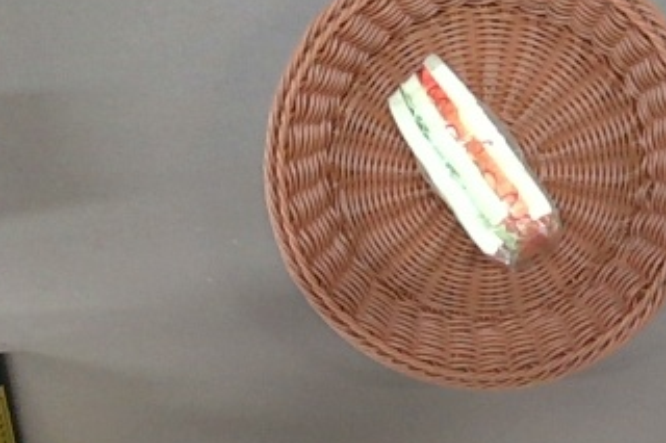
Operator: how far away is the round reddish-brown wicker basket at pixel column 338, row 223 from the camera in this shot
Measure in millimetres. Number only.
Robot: 580
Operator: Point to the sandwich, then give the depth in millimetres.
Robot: column 471, row 161, 486 millimeters
